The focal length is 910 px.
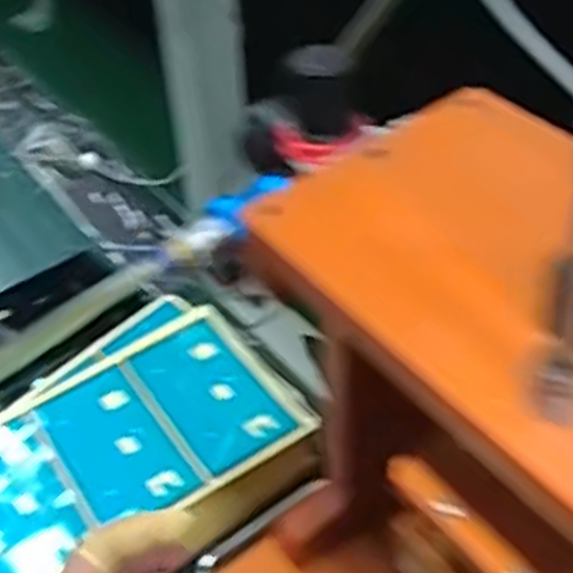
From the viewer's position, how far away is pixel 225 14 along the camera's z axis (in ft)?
2.063

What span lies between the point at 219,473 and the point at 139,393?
94 millimetres

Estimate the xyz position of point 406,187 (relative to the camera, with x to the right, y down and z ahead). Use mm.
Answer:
(45, -37, 341)

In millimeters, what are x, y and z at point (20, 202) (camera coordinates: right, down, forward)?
(-280, -87, 939)

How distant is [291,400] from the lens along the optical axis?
2.119 ft

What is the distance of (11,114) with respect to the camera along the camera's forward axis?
1041 mm

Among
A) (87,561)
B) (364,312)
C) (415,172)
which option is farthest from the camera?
(87,561)

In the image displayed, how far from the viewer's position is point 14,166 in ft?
3.187

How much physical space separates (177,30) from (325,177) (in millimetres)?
341

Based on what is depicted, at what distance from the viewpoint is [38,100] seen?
1054mm

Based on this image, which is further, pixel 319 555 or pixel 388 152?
pixel 319 555

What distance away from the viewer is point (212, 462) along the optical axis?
60.5cm

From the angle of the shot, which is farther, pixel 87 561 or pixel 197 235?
pixel 87 561

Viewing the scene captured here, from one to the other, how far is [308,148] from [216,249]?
2.25 inches

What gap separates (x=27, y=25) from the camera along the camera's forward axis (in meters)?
0.684

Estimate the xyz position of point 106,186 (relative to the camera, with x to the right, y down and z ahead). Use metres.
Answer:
(-0.191, -0.106, 0.946)

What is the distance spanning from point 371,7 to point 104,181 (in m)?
0.559

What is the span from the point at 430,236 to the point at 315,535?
20.7 centimetres

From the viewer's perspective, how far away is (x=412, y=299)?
0.323 metres

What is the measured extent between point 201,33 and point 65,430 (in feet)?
0.970

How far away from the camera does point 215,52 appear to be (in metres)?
0.654

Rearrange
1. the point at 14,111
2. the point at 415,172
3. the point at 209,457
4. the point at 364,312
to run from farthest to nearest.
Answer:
the point at 14,111
the point at 209,457
the point at 415,172
the point at 364,312

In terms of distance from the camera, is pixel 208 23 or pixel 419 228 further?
pixel 208 23
